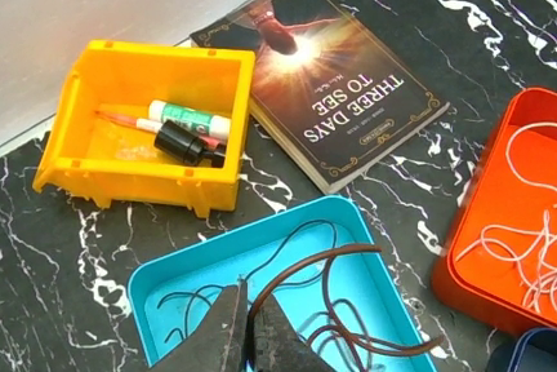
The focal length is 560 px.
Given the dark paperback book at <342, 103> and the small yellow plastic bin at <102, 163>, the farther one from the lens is the dark paperback book.
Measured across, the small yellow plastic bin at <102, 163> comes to 12.7 cm.
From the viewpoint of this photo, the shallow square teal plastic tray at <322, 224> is 47.1 cm away.
